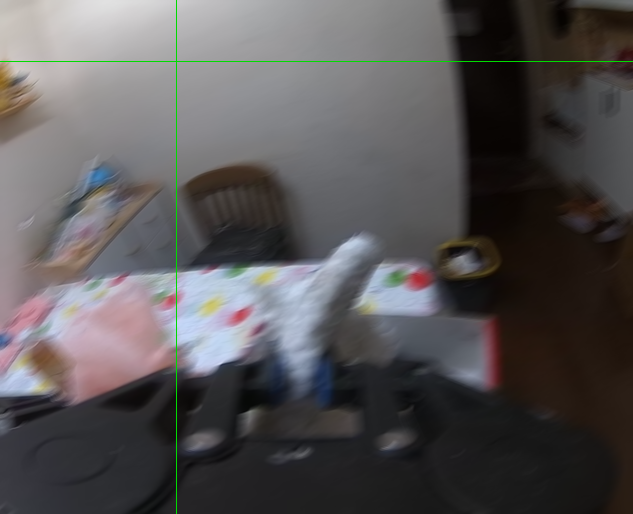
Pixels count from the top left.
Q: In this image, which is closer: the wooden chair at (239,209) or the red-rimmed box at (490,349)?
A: The red-rimmed box.
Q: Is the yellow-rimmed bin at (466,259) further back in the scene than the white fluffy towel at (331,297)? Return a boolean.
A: True
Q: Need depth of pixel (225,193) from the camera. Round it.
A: 1.3 m.
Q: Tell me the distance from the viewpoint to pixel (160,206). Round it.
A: 1.3 m.
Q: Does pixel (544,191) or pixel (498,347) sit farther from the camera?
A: Pixel (544,191).
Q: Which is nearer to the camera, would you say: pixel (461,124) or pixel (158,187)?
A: Pixel (461,124).
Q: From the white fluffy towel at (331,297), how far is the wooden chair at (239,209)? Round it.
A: 1.3 m.
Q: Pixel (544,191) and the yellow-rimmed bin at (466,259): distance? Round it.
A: 1.4 m.
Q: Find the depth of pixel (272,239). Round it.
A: 1.2 m.
